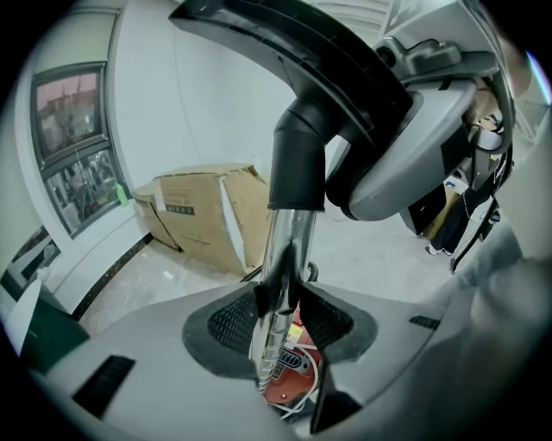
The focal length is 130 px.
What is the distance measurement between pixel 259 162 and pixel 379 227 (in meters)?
1.71

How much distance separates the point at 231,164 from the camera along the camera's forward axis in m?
0.68

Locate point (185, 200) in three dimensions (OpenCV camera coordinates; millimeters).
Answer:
(-437, -85, 533)

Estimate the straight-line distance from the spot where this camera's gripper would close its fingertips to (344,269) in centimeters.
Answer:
96.3

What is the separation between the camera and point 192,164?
4.569ft

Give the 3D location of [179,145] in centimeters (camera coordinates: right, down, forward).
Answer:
(-111.2, -82.0, 115.4)

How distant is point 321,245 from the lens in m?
1.07

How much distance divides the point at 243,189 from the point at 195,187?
0.23 meters

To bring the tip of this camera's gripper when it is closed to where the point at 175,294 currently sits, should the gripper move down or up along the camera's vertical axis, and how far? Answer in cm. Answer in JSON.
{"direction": "down", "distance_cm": 45.2}

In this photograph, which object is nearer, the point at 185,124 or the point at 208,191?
the point at 208,191

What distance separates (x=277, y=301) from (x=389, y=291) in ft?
3.54

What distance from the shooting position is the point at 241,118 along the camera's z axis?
5.245 ft

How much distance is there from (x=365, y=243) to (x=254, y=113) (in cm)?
212.7

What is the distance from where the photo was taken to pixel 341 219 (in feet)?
4.55

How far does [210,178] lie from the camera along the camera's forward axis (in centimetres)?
46.3

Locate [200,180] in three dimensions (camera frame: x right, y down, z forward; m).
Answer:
(-0.317, -0.155, 0.476)

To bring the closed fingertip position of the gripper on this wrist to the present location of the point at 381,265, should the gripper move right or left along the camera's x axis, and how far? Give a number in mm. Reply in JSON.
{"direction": "right", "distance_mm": 837}

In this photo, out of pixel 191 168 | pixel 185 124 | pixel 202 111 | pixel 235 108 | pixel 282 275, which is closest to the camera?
pixel 282 275

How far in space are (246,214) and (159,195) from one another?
531 millimetres

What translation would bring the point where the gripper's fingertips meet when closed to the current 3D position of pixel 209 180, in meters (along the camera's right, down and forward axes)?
(-0.278, -0.202, 0.356)

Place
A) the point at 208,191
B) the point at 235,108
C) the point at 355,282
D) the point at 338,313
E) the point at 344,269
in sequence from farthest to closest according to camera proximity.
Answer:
the point at 235,108, the point at 344,269, the point at 355,282, the point at 208,191, the point at 338,313

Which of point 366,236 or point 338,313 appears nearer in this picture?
point 338,313

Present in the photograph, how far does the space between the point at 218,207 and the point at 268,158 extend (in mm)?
1625

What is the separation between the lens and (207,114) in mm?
1351

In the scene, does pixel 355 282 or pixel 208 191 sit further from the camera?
pixel 355 282

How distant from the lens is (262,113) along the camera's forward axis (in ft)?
5.01

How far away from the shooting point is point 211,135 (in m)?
1.54
